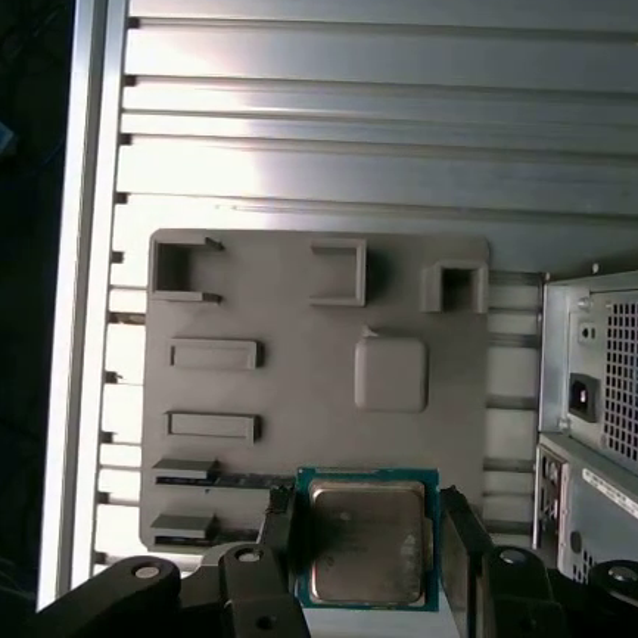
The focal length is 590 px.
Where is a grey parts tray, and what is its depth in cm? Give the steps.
Pixel: (305, 349)
Edge pixels: (144, 388), (483, 396)
Size in pixels = sqrt((483 - 144)**2 + (396 - 388)**2) = 339 px
Real size ~ 21.7 cm
Distance = focal length * real size / size in pixels = 590 * 21.7 / 339 = 37.8 cm
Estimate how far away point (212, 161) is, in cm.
38.8
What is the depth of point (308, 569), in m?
0.154
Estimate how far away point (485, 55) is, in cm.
37.9
